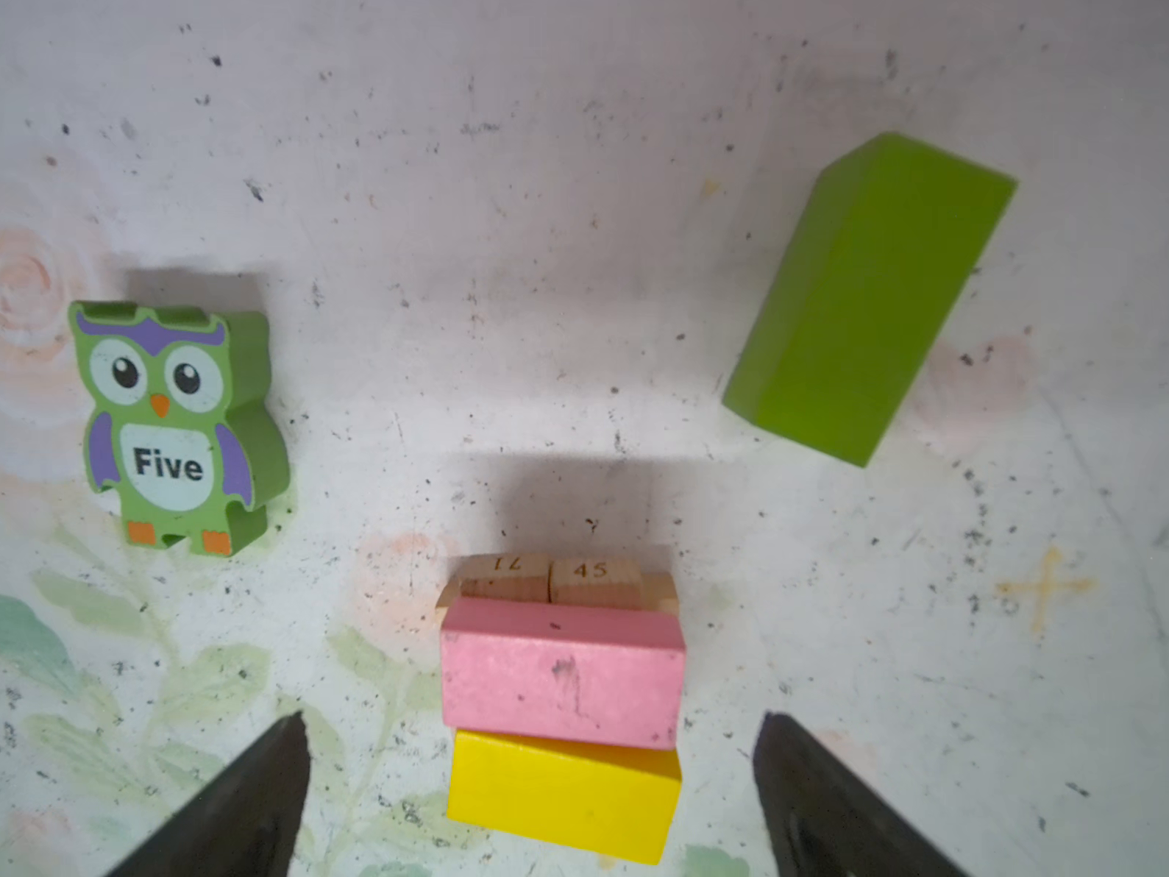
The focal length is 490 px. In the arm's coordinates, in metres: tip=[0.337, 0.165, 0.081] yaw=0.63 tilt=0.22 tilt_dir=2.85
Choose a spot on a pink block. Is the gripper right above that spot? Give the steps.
Pink block: pixel (549, 669)
Going straight down, the gripper lands at: (542, 647)
Gap right in the image ≈ 0.002 m
Gap up in the image ≈ -0.006 m
Image right, in the arm's axes = (cos(yaw), sin(yaw)) = (cos(0.63), sin(0.63)) = (0.808, 0.589)
Image up, in the arm's axes = (-sin(yaw), cos(yaw)) = (-0.589, 0.808)
Move = gap right × image right + gap up × image up = 0.002 × (0.808, 0.589) + (-0.006) × (-0.589, 0.808) = (0.005, -0.004) m
Target = tip + move = (0.337, 0.165) + (0.005, -0.004) = (0.342, 0.161) m
Distance to move = √(0.005² + (-0.004)²) = 0.006 m
Lined up (within 0.02 m)? 0.006 < 0.02, so yes
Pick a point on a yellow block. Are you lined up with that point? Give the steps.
Yellow block: pixel (583, 795)
Going straight down, the gripper lands at: (542, 647)
Gap right in the image ≈ 0.012 m
Gap up in the image ≈ -0.042 m
Image right, in the arm's axes = (cos(yaw), sin(yaw)) = (cos(0.63), sin(0.63)) = (0.808, 0.589)
Image up, in the arm's axes = (-sin(yaw), cos(yaw)) = (-0.589, 0.808)
Move = gap right × image right + gap up × image up = 0.012 × (0.808, 0.589) + (-0.042) × (-0.589, 0.808) = (0.034, -0.027) m
Target = tip + move = (0.337, 0.165) + (0.034, -0.027) = (0.371, 0.138) m
Distance to move = √(0.034² + (-0.027)²) = 0.043 m
Lined up (within 0.02 m)? 0.043 ≥ 0.02, so no
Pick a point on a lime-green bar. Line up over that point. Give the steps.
Lime-green bar: pixel (907, 207)
Going straight down, the gripper lands at: (542, 647)
Gap right in the image ≈ 0.074 m
Gap up in the image ≈ 0.092 m
Image right, in the arm's axes = (cos(yaw), sin(yaw)) = (cos(0.63), sin(0.63)) = (0.808, 0.589)
Image up, in the arm's axes = (-sin(yaw), cos(yaw)) = (-0.589, 0.808)
Move = gap right × image right + gap up × image up = 0.074 × (0.808, 0.589) + 0.092 × (-0.589, 0.808) = (0.006, 0.118) m
Target = tip + move = (0.337, 0.165) + (0.006, 0.118) = (0.343, 0.283) m
Distance to move = √(0.006² + 0.118²) = 0.118 m
Lined up before moving (within 0.02 m)? 0.118 ≥ 0.02, so no
